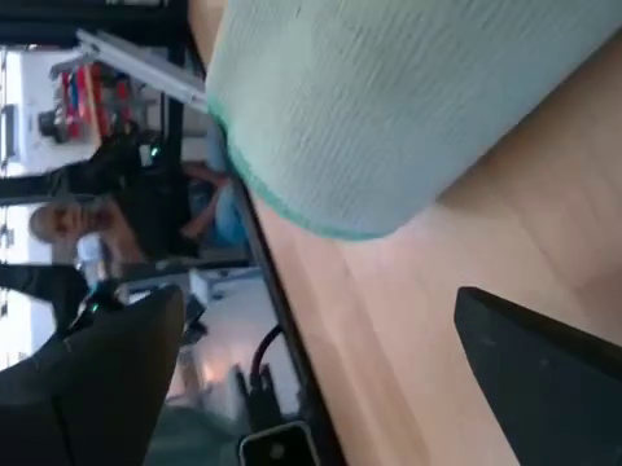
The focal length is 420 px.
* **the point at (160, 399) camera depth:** 3.4 in
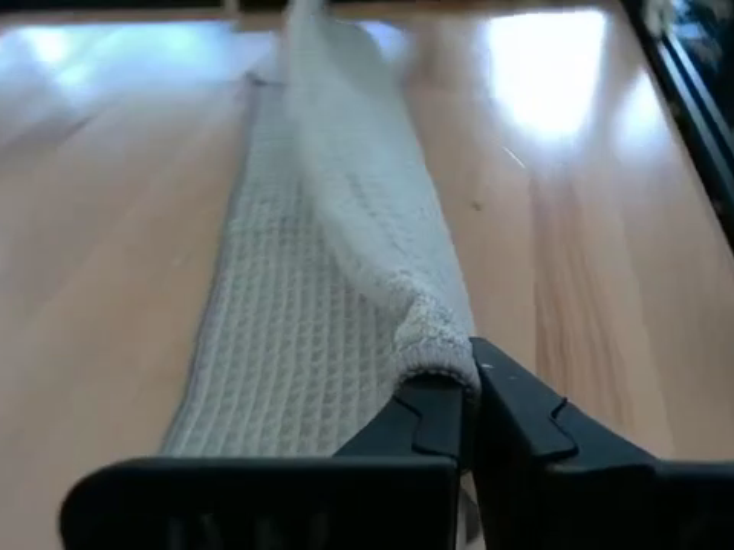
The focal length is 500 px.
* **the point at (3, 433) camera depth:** 8.4 in
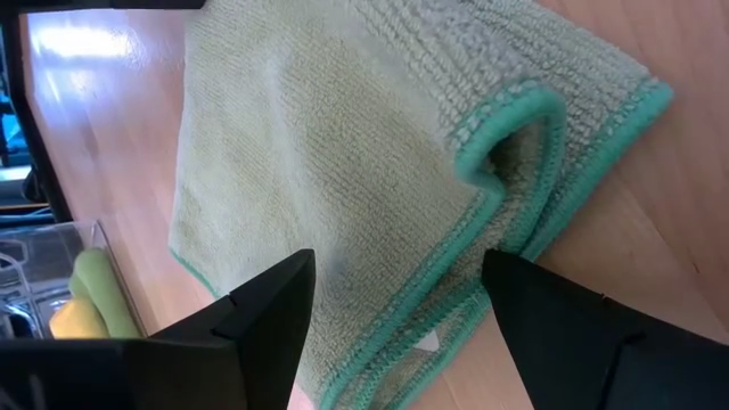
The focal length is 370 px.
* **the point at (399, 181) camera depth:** 4.3 in
